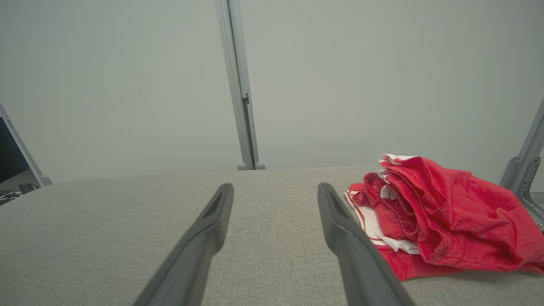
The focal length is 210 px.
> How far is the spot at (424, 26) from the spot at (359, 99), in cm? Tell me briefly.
Best guess: 26.5 cm.
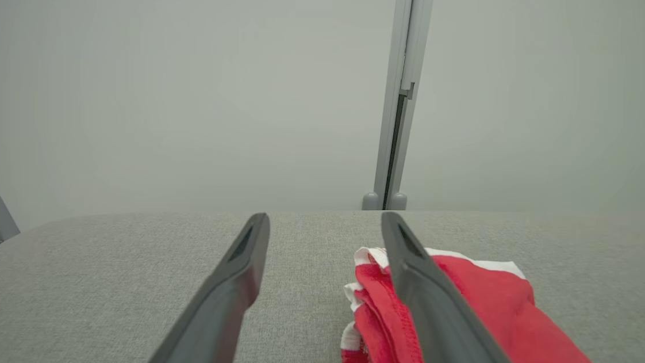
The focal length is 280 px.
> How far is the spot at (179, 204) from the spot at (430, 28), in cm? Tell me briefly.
Best guess: 70.8 cm.
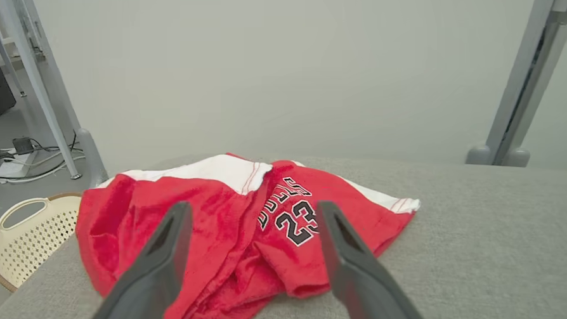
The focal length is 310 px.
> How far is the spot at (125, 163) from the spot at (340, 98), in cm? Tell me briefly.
Best guess: 61.5 cm.
